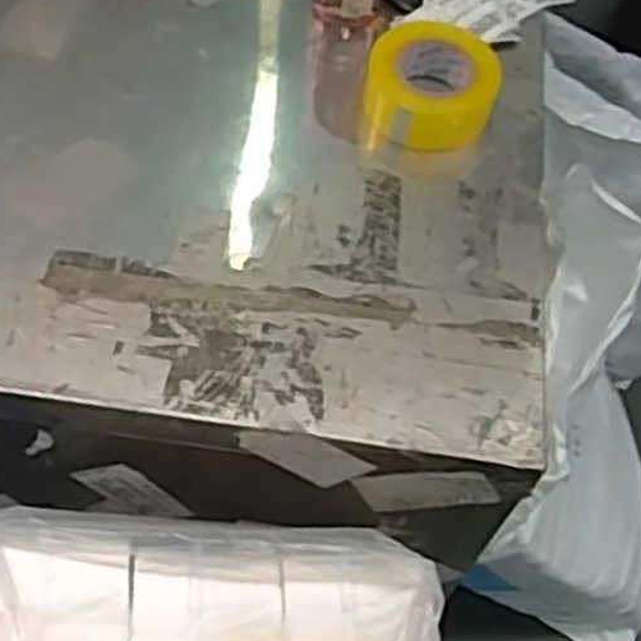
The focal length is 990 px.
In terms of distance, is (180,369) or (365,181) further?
(365,181)

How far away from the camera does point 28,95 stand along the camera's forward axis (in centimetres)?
104.0

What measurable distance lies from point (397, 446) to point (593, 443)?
655 mm

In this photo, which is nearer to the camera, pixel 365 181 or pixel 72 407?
pixel 72 407

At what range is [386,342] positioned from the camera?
0.928 m

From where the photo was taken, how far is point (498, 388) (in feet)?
2.979

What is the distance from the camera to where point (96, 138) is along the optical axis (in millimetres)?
1032

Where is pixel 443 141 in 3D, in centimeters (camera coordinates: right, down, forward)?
(12.4, -18.1, 104.8)

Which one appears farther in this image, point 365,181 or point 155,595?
point 365,181

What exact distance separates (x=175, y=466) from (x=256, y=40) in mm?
478

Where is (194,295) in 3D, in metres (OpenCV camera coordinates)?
(-0.118, -0.022, 0.925)

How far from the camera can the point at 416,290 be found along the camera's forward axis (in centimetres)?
96.2

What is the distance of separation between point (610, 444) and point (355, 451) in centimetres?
73.2

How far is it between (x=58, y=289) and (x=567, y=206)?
2.206 feet

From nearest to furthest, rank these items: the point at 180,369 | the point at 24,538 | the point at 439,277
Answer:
the point at 24,538
the point at 180,369
the point at 439,277

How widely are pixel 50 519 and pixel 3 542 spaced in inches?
1.67

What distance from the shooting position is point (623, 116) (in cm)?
132.7

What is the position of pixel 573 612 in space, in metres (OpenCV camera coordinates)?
(0.377, 0.437, 1.491)

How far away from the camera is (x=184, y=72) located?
3.598ft

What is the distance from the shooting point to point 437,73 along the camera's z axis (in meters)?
1.061

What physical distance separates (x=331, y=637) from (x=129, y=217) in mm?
443

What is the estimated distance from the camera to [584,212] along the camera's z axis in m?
1.270

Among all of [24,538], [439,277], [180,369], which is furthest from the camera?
[439,277]
